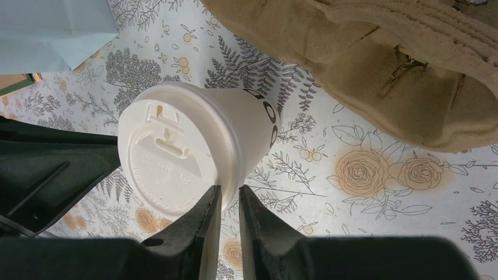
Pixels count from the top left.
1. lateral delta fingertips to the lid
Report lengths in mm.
It's 39 millimeters to the left.
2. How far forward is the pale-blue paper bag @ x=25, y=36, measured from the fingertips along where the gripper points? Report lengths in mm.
Roughly 155 millimeters.
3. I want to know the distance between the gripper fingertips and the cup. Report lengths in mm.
The fingertips are 35 millimeters from the cup.
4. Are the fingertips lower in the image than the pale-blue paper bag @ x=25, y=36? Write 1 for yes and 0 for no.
1.
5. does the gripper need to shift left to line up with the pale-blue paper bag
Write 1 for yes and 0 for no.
1
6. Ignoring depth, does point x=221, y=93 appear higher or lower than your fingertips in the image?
In the image, point x=221, y=93 appears higher than the fingertips.
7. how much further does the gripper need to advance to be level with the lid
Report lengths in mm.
Around 24 millimeters to go.
